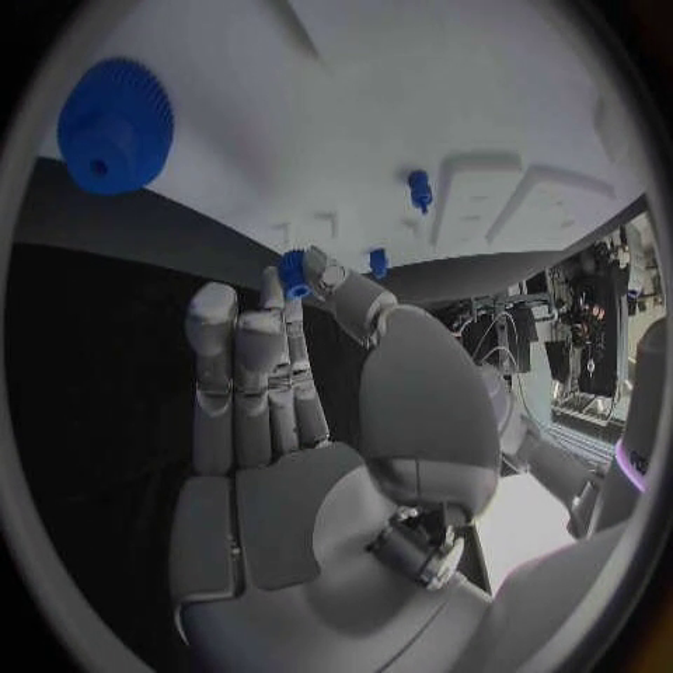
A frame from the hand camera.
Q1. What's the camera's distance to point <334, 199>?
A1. 12.3 centimetres

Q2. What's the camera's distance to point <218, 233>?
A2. 14.6 centimetres

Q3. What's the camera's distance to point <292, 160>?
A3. 8.6 centimetres

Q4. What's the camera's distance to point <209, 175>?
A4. 8.2 centimetres

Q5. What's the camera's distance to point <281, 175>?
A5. 9.6 centimetres

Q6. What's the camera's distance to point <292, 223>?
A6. 14.7 centimetres

